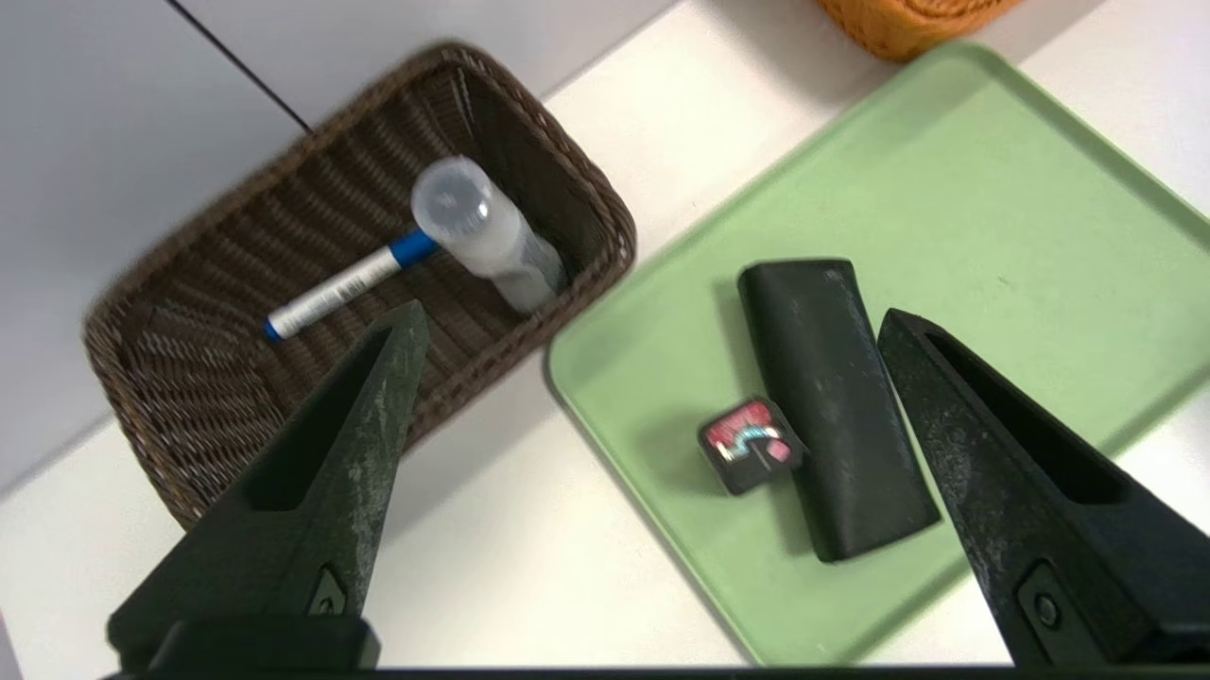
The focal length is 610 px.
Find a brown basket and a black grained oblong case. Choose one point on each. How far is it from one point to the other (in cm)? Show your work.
Brown basket: at (203, 385), depth ≈ 39.5 cm
Black grained oblong case: at (858, 480), depth ≈ 33.5 cm
Gap across the image ≈ 40.6 cm
Depth gap = 39.5 - 33.5 = 6.0 cm
Total distance = √(gap across the image² + depth gap²) = √(40.6² + 6.0²) = 41.0 cm
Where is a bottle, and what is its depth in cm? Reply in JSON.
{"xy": [468, 215], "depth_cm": 27.3}
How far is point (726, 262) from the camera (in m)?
0.423
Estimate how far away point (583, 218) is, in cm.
36.4
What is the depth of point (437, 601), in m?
0.396
